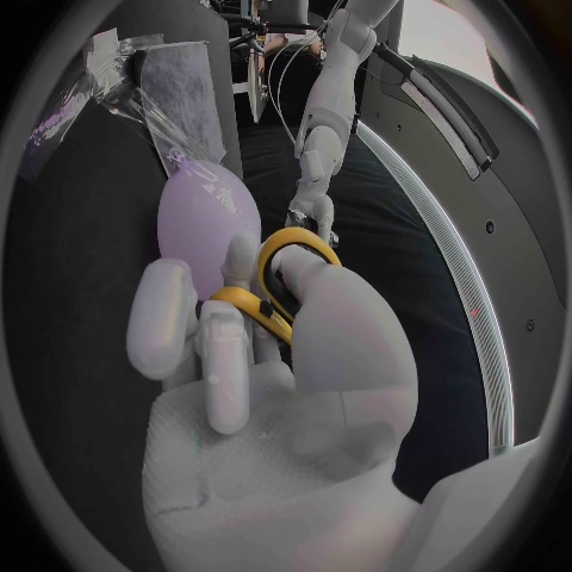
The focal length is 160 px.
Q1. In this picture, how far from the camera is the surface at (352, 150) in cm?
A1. ~168.5 cm

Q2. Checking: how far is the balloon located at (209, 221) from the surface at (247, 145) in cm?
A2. ~196.0 cm

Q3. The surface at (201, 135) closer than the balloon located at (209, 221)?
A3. Nope

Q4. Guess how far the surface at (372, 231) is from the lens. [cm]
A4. ~106.6 cm

